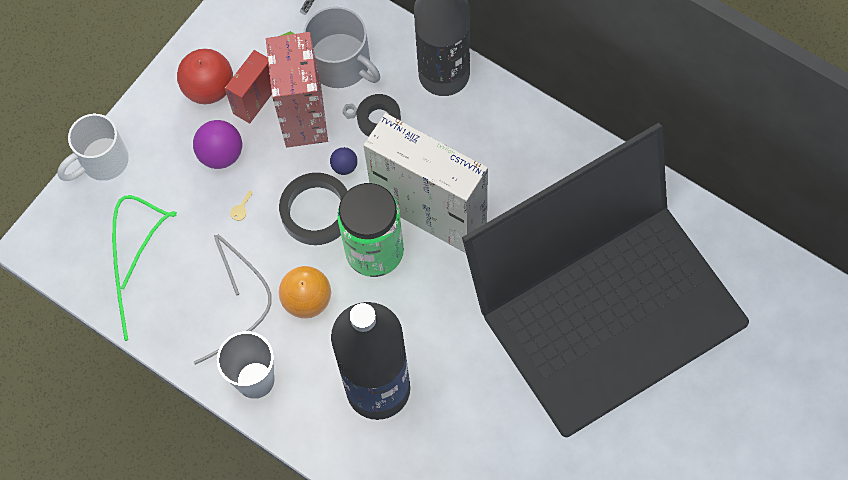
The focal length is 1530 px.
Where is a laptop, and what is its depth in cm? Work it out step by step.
Position in the image: (599, 286)
Edges: (502, 344), (687, 236)
Apparent span = √((687 − 502)² + (344 − 236)²) = 214 px
Actual span ≈ 30.4 cm
Distance from the camera = focal length × actual span ÷ apparent span = 1530 × 30.4 ÷ 214 = 217.3 cm
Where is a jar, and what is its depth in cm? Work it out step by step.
Position in the image: (371, 229)
Edges: (341, 236), (400, 223)
Apparent span = √((400 − 341)² + (236 − 223)²) = 60 px
Actual span ≈ 8.1 cm
Distance from the camera = focal length × actual span ÷ apparent span = 1530 × 8.1 ÷ 60 = 206.6 cm
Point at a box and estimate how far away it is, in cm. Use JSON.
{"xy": [428, 180], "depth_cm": 198.3}
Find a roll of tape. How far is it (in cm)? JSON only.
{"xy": [372, 106], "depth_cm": 222.2}
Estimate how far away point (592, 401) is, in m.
2.05
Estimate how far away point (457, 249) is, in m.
2.15
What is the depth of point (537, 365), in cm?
207.4
